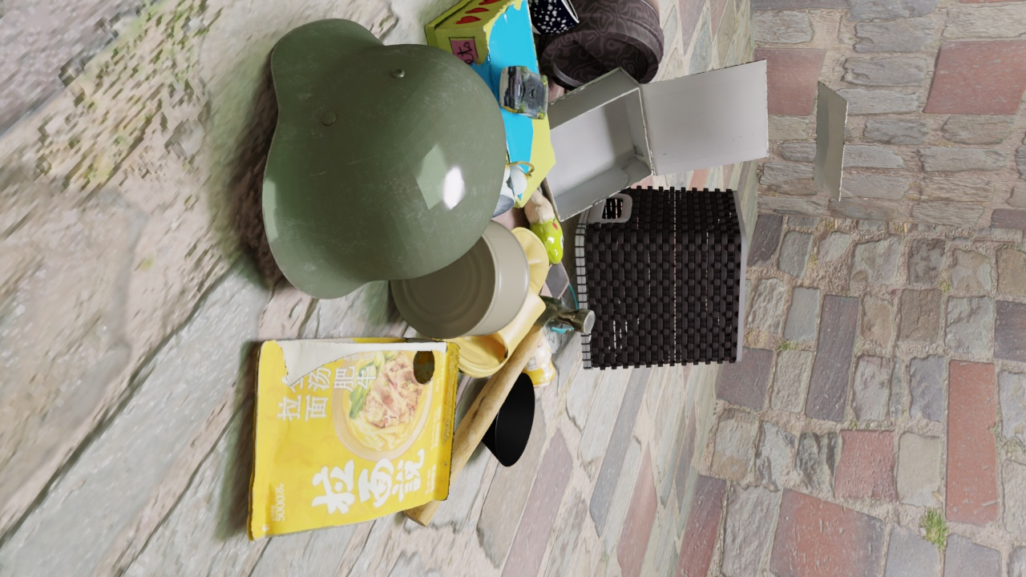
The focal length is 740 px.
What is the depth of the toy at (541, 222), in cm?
103.7
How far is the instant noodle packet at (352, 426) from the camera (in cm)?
67.1
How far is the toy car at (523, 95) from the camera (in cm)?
78.7
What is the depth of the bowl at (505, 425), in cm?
97.4
